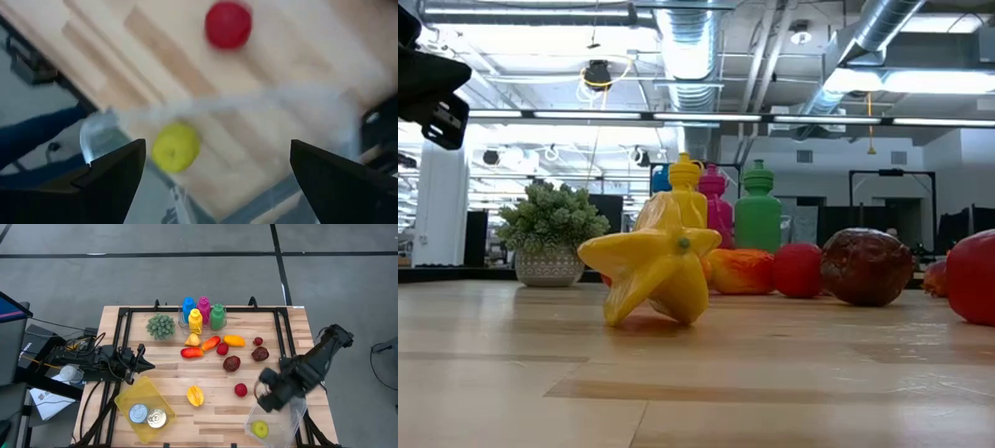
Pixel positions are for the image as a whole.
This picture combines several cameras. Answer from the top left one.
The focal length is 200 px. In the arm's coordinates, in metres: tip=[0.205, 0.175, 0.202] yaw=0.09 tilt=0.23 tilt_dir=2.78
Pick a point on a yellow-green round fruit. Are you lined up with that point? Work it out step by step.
Yellow-green round fruit: pixel (176, 146)
Where the gripper would land: (235, 90)
Gap right in the picture ≈ -0.076 m
Gap up in the picture ≈ -0.072 m
Picture right, in the arm's axes = (cos(yaw), sin(yaw)) = (cos(0.09), sin(0.09)) = (0.996, 0.090)
Picture up, in the arm's axes = (-sin(yaw), cos(yaw)) = (-0.090, 0.996)
Move = gap right × picture right + gap up × picture up = -0.076 × (0.996, 0.090) + (-0.072) × (-0.090, 0.996) = (-0.069, -0.079) m
Target = tip + move = (0.205, 0.175) + (-0.069, -0.079) = (0.136, 0.096) m
Distance to move = √((-0.069)² + (-0.079)²) = 0.105 m
Lined up (within 0.02 m)? 0.105 ≥ 0.02, so no
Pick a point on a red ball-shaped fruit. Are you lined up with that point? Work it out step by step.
Red ball-shaped fruit: pixel (228, 23)
Where the gripper would land: (235, 90)
Gap right in the picture ≈ -0.010 m
Gap up in the picture ≈ 0.088 m
Picture right, in the arm's axes = (cos(yaw), sin(yaw)) = (cos(0.09), sin(0.09)) = (0.996, 0.090)
Picture up, in the arm's axes = (-sin(yaw), cos(yaw)) = (-0.090, 0.996)
Move = gap right × picture right + gap up × picture up = -0.010 × (0.996, 0.090) + 0.088 × (-0.090, 0.996) = (-0.018, 0.087) m
Target = tip + move = (0.205, 0.175) + (-0.018, 0.087) = (0.187, 0.262) m
Distance to move = √((-0.018)² + 0.087²) = 0.089 m
Lined up (within 0.02 m)? 0.089 ≥ 0.02, so no
